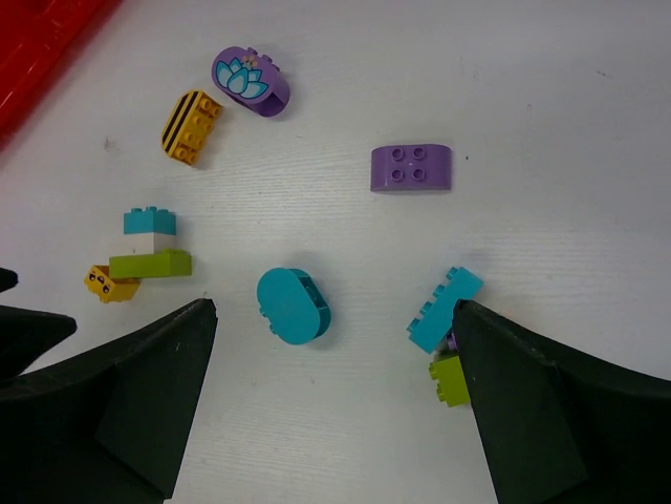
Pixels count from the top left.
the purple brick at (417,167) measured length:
5.9 centimetres
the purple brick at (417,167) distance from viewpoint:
30.6 centimetres
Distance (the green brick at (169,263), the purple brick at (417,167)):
21.7 centimetres
